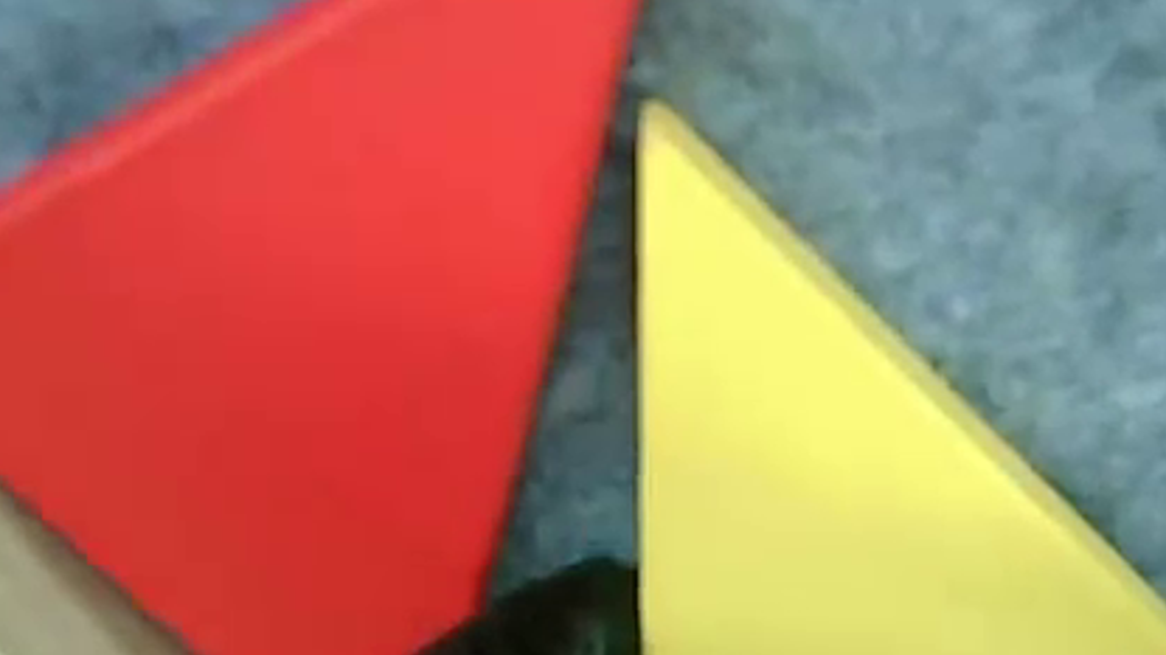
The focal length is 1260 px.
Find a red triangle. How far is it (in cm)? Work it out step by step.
Location: (243, 338)
Endpoints: (249, 36), (518, 464)
Size in pixels = √((518 - 249)² + (464 - 36)²) = 506 px
True size ≈ 3.8 cm
Distance from the camera = focal length · true size / size in pixels = 1260 · 3.8 / 506 = 9.5 cm
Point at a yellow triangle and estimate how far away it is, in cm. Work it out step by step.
Location: (892, 633)
Endpoints: (643, 558), (1118, 556)
Size in pixels = √((1118 - 643)² + (558 - 556)²) = 475 px
True size ≈ 4.1 cm
Distance from the camera = focal length · true size / size in pixels = 1260 · 4.1 / 475 = 10.9 cm
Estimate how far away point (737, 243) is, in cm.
9.4
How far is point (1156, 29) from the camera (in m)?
0.091
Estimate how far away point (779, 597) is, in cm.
10.6
